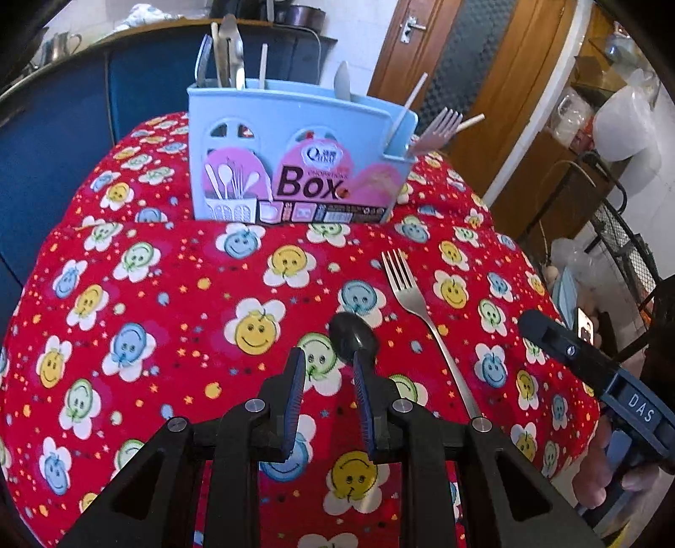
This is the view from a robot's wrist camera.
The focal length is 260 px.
How far is the light blue utensil box near (x=295, y=139) to the red smiley-flower cloth near (x=147, y=296)? Answer: 0.148m
Find the depth of the black spoon near (x=353, y=338). Answer: 0.153m
From where this photo was taken, how far away is the red smiley-flower cloth near (x=147, y=296)? Answer: 0.145m
Tell me the distance between the camera and the steel fork near (x=411, y=298). Answer: 0.194m
I'd like the distance from the camera to the light blue utensil box near (x=295, y=139). Answer: 0.157m
